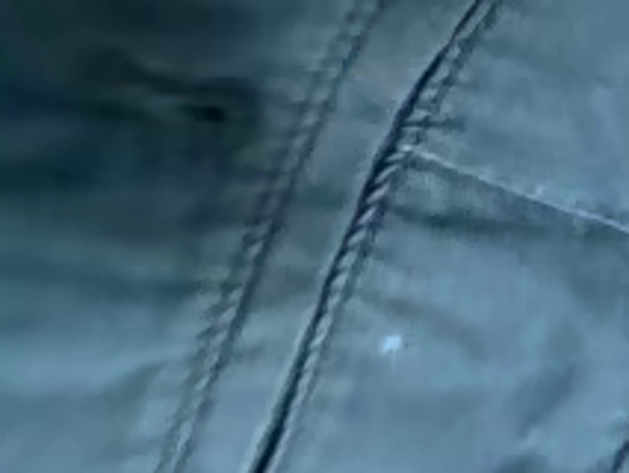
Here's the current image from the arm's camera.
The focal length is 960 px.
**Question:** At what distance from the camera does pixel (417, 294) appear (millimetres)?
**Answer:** From where the picture was taken, pixel (417, 294) is about 153mm away.

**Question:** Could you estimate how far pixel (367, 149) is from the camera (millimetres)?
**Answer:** Measured from the camera, pixel (367, 149) is 143mm away.

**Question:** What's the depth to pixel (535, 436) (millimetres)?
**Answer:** The range from the camera to pixel (535, 436) is 171mm.

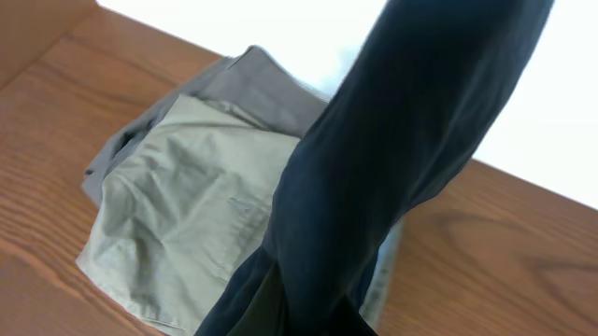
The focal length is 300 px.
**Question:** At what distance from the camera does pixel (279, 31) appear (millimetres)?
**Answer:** From where the picture was taken, pixel (279, 31) is about 339mm away.

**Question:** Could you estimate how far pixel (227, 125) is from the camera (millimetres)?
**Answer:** Measured from the camera, pixel (227, 125) is 316mm away.

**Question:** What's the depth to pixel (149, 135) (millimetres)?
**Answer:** The range from the camera to pixel (149, 135) is 299mm.

